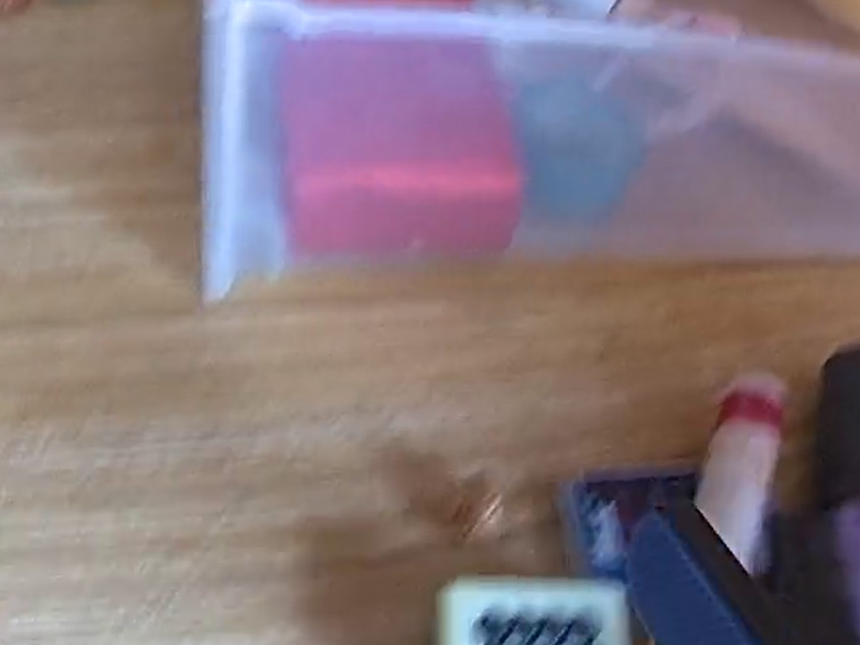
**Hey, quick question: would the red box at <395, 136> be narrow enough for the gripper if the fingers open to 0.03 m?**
nope

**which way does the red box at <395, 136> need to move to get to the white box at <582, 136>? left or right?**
right

